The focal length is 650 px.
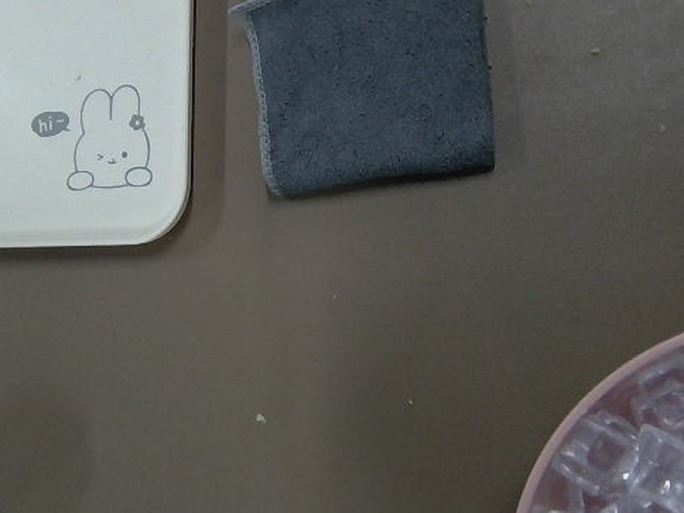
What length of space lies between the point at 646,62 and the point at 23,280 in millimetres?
376

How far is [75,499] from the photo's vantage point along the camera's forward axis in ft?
1.269

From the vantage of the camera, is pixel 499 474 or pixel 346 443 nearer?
pixel 499 474

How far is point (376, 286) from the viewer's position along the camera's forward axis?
34.8 centimetres

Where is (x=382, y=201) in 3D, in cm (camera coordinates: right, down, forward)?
(2.1, -2.9, 35.1)

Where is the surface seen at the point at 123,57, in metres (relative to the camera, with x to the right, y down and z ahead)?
(-0.134, -0.122, 0.399)

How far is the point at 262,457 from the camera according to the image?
0.358 m

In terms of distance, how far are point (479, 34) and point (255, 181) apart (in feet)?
0.469

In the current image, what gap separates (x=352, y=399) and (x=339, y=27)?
0.200 m

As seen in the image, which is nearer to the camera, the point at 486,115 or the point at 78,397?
the point at 486,115

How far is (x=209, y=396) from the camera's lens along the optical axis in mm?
369

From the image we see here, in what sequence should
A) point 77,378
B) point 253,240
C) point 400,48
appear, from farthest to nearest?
point 77,378 > point 253,240 > point 400,48

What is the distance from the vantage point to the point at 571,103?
0.328 metres

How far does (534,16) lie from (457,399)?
0.199 meters

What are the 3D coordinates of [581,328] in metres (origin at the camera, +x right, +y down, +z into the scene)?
(0.116, 0.035, 0.319)

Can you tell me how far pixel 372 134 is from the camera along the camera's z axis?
34.2cm

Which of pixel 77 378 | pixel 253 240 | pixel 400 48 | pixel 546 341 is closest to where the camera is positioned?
pixel 546 341

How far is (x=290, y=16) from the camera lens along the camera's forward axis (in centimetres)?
36.2

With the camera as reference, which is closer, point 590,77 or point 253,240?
point 590,77

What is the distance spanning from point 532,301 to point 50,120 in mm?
311

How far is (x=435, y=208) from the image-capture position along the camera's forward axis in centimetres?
34.2

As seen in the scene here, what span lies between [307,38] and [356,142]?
6.7 cm

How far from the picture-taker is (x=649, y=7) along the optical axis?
32.2 cm
